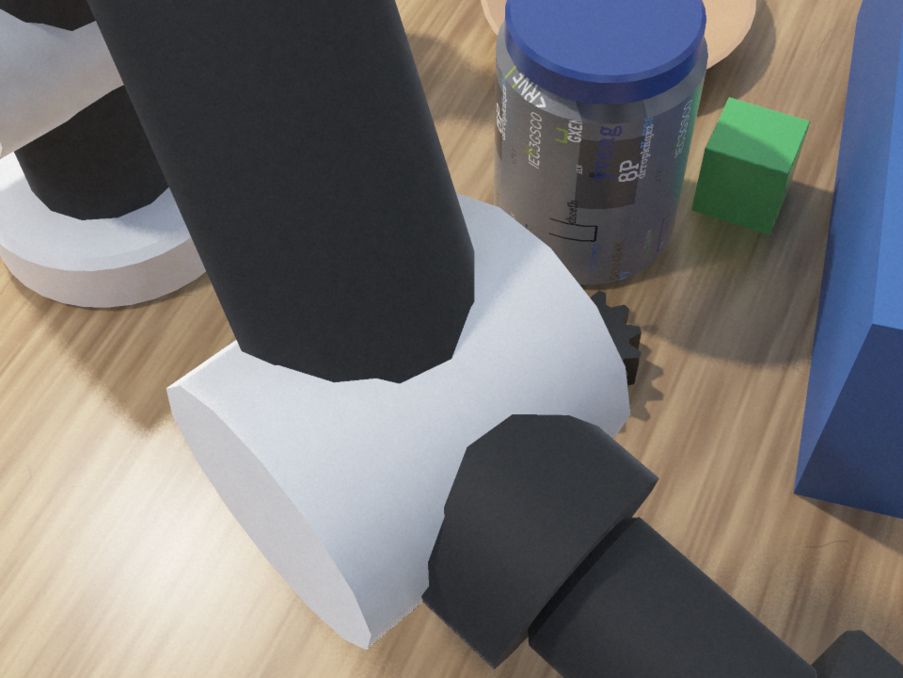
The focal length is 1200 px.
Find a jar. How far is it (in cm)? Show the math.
Pixel: (597, 125)
Endpoints: (495, 140), (691, 143)
Size in pixels = √((691 − 495)² + (143 − 140)²) = 196 px
Real size ≈ 8.2 cm
Distance from the camera = focal length × real size / size in pixels = 1200 × 8.2 / 196 = 50.2 cm
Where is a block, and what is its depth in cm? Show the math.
Pixel: (749, 165)
Endpoints: (729, 221), (766, 108)
Size in pixels = √((766 − 729)² + (221 − 108)²) = 119 px
Real size ≈ 5.4 cm
Distance from the camera = focal length × real size / size in pixels = 1200 × 5.4 / 119 = 54.5 cm
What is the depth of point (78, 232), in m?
0.530
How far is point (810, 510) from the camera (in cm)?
48.4
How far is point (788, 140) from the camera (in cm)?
54.2
